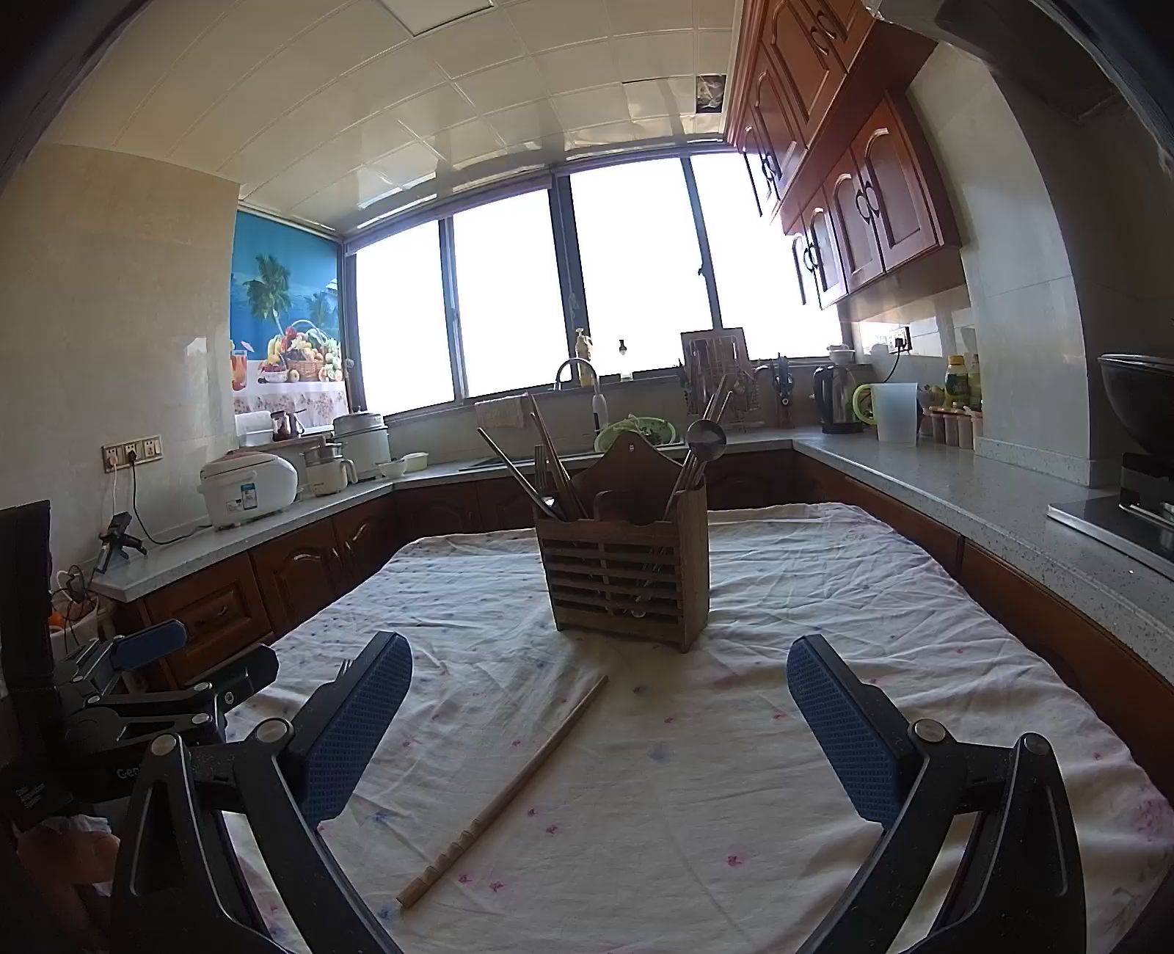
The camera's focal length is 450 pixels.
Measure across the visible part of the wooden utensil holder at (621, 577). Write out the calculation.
Physical size ~ 15.5 cm
Opposite edges: (550, 593), (708, 566)
Size in pixels = sqrt((708 - 550)**2 + (593 - 566)**2) = 160 px
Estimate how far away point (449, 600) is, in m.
0.549
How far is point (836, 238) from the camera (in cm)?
116.5
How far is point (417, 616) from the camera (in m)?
0.503
